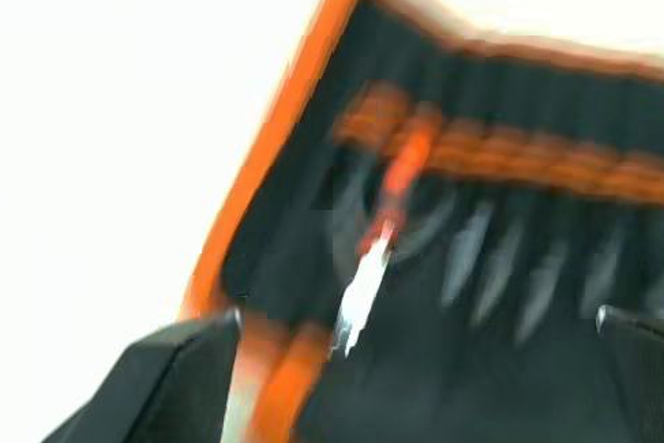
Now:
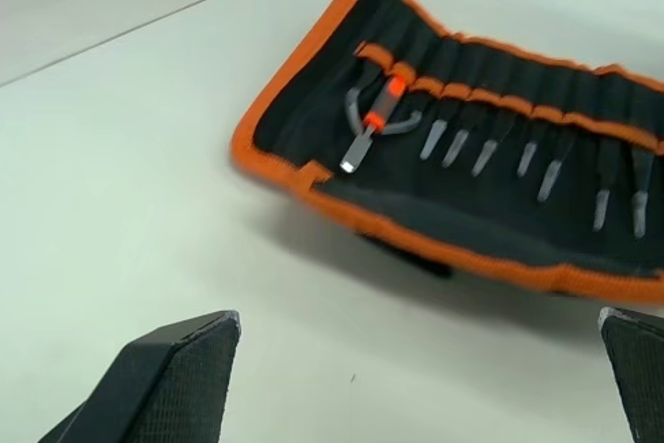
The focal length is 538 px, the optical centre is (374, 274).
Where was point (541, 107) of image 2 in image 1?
[611, 174]
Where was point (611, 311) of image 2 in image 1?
on the gripper
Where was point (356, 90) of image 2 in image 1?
[347, 194]
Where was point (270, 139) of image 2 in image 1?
[236, 300]
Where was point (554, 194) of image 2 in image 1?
hidden
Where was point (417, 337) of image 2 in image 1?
out of view
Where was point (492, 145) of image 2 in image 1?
[546, 263]
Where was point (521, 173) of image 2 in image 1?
[587, 314]
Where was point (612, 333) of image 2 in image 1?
on the gripper
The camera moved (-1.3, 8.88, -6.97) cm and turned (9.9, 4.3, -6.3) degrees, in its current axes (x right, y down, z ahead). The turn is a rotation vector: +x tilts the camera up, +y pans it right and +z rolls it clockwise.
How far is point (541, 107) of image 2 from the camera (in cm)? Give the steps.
In image 1: (611, 174)
Lens distortion: small
Without the rotation = (611, 174) rotated by (-9.9, -4.3, 6.3) degrees = (566, 293)
Parallax in y = 293 - 107 = 186 px
Pixels from centre = 293 - 274 = 19 px
Depth = (focal length × move down - pixels from centre × move ahead) / parallax = (538 × 8.88 - 19 × (-6.97)) / 186 = (4777.44 - (-132.43)) / 186 = 4909.87 / 186 = 26.4 cm
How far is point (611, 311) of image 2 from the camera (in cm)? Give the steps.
In image 1: it moves with the camera, so can't triangulate
Depth ≈ 10.2 cm
